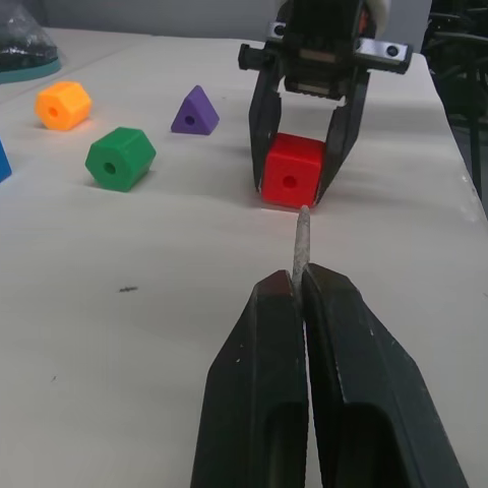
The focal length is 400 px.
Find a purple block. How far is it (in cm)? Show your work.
Position in the image: (194, 111)
Endpoints: (180, 106), (217, 124)
Span in the image = sqrt((217 - 180)^2 + (124 - 106)^2) = 41 px
Physical span: about 3.2 cm
Depth = focal length * physical span / span in the image = 400 * 3.2 / 41 = 31.2 cm
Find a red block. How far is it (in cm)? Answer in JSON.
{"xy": [291, 173], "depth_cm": 21.3}
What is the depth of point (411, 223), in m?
0.220
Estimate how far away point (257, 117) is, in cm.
21.8
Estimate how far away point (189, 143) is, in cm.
29.3
